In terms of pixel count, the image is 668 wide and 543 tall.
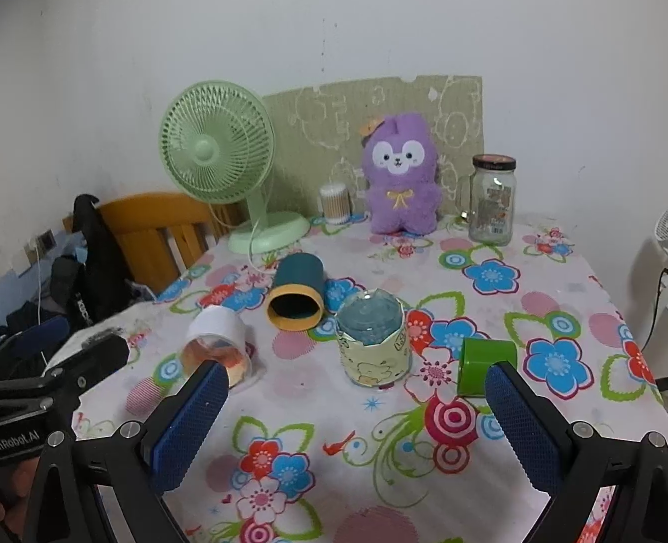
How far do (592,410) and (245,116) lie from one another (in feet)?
1.861

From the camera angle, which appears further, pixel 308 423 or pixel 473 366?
pixel 308 423

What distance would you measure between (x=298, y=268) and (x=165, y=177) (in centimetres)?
61.0

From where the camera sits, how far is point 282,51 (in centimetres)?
50.8

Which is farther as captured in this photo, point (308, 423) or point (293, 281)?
point (293, 281)

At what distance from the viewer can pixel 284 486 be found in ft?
0.644

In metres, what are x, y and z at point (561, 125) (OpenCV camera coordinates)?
(0.439, -0.292, 0.429)

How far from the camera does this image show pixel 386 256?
479 millimetres

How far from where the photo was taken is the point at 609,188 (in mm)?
445

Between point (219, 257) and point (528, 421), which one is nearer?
point (528, 421)

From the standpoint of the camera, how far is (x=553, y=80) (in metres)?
0.390

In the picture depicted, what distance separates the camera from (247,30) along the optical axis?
19.31 inches

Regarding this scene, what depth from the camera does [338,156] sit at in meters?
0.606

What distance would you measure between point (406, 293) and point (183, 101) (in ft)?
1.522

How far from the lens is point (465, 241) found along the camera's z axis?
48.6 cm

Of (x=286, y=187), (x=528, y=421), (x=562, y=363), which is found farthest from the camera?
(x=286, y=187)

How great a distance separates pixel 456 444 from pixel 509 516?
3.09 inches

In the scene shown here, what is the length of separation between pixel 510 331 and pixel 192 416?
32.0cm

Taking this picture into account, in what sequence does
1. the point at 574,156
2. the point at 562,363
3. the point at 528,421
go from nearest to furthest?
1. the point at 528,421
2. the point at 562,363
3. the point at 574,156

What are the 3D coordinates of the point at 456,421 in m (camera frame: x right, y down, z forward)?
(0.101, 0.126, 0.221)

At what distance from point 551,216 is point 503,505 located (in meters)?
0.588

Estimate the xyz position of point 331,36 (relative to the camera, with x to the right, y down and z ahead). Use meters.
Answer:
(-0.014, -0.458, 0.472)

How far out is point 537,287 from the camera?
1.136ft
